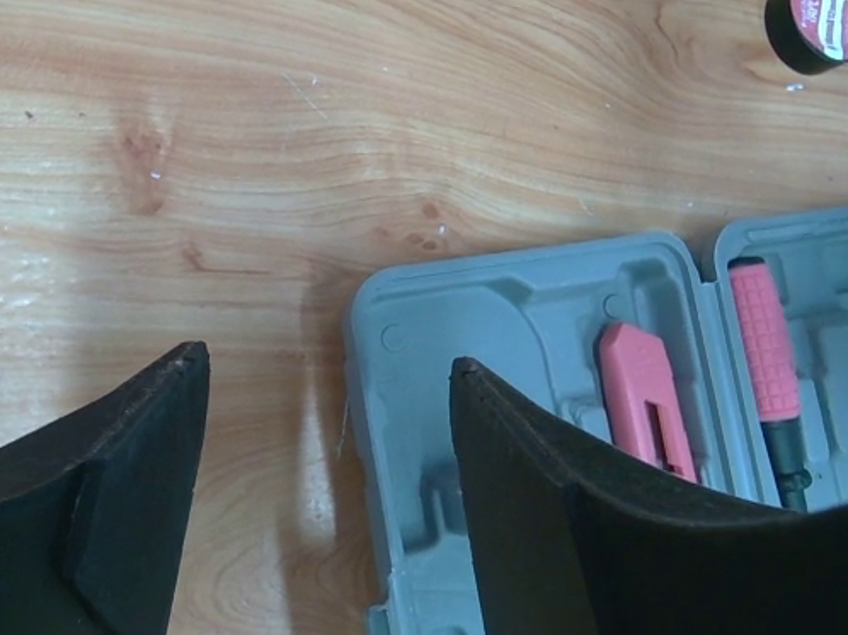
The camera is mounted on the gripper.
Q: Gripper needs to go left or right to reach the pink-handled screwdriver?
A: Right.
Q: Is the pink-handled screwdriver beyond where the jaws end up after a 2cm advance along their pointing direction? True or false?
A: True.
